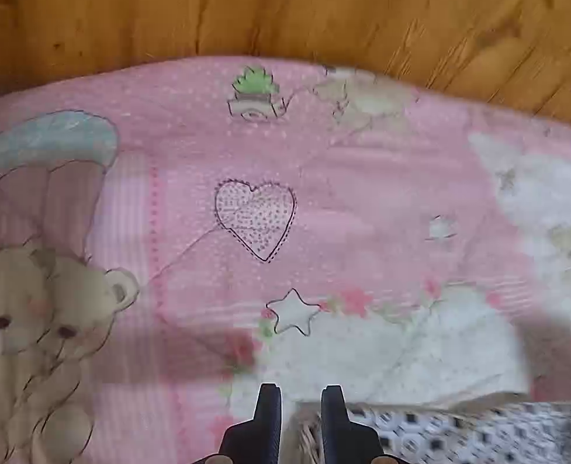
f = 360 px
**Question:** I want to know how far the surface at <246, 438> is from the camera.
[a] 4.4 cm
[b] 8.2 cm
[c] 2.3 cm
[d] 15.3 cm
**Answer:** [b]

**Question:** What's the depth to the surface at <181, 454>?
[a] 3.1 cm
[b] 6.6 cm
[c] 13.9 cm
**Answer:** [c]

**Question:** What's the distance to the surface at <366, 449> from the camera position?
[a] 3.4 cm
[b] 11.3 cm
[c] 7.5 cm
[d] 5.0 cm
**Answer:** [c]

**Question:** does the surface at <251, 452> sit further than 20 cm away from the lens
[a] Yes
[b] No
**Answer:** [b]

